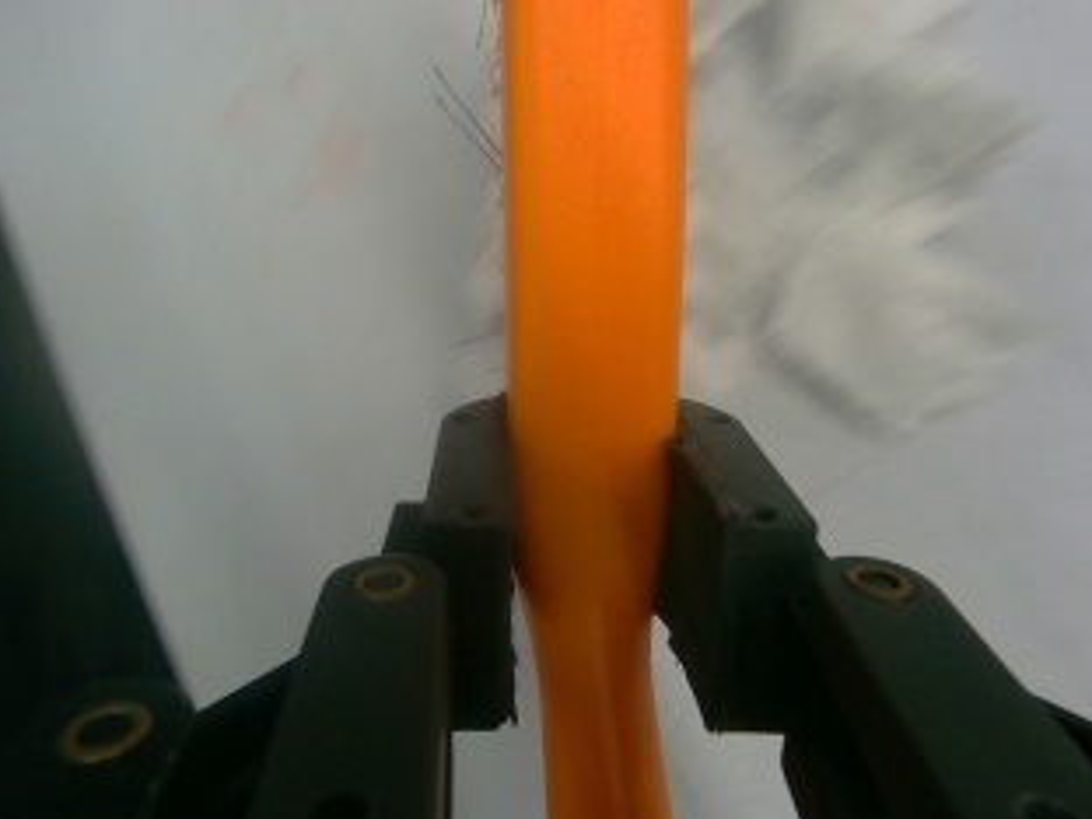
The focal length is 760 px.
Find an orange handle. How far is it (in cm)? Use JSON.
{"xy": [593, 50], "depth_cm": 8.4}
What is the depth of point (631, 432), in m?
0.09
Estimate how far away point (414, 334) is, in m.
0.21
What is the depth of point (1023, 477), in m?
0.18
